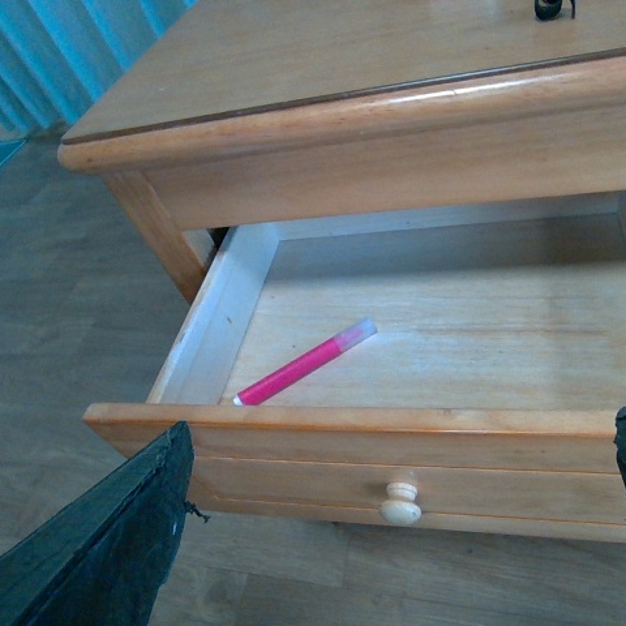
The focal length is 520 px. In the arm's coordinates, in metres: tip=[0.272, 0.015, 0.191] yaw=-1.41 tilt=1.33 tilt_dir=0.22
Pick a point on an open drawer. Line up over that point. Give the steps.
Open drawer: at (523, 475)
Going straight down, the gripper lands: below the picture
Error right in the picture ≈ 0.038 m
Error up in the picture ≈ 0.080 m
Picture right, in the arm's axes = (cos(yaw), sin(yaw)) = (cos(-1.41), sin(-1.41)) = (0.160, -0.987)
Picture up, in the arm's axes = (-sin(yaw), cos(yaw)) = (0.987, 0.160)
Move = error right × picture right + error up × picture up = 0.038 × (0.160, -0.987) + 0.080 × (0.987, 0.160) = (0.085, -0.025) m
Target = tip + move = (0.272, 0.015) + (0.085, -0.025) = (0.357, -0.010) m
Distance to move = √(0.085² + (-0.025)²) = 0.089 m
Lined up before the move (within 0.02 m)? 0.089 ≥ 0.02, so no
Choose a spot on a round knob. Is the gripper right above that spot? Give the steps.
Round knob: at (401, 502)
Going straight down, the gripper lands: below the picture
Error right in the picture ≈ -0.029 m
Error up in the picture ≈ 0.079 m
Picture right, in the arm's axes = (cos(yaw), sin(yaw)) = (cos(-1.41), sin(-1.41)) = (0.160, -0.987)
Picture up, in the arm's axes = (-sin(yaw), cos(yaw)) = (0.987, 0.160)
Move = error right × picture right + error up × picture up = -0.029 × (0.160, -0.987) + 0.079 × (0.987, 0.160) = (0.073, 0.041) m
Target = tip + move = (0.272, 0.015) + (0.073, 0.041) = (0.345, 0.056) m
Distance to move = √(0.073² + 0.041²) = 0.084 m
Lined up (within 0.02 m)? 0.084 ≥ 0.02, so no
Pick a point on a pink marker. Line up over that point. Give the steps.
Pink marker: at (305, 364)
Going straight down, the gripper lands: below the picture
Error right in the picture ≈ -0.103 m
Error up in the picture ≈ 0.219 m
Picture right, in the arm's axes = (cos(yaw), sin(yaw)) = (cos(-1.41), sin(-1.41)) = (0.160, -0.987)
Picture up, in the arm's axes = (-sin(yaw), cos(yaw)) = (0.987, 0.160)
Move = error right × picture right + error up × picture up = -0.103 × (0.160, -0.987) + 0.219 × (0.987, 0.160) = (0.200, 0.137) m
Target = tip + move = (0.272, 0.015) + (0.200, 0.137) = (0.472, 0.152) m
Distance to move = √(0.200² + 0.137²) = 0.242 m
Lined up before the move (within 0.02 m)? 0.242 ≥ 0.02, so no
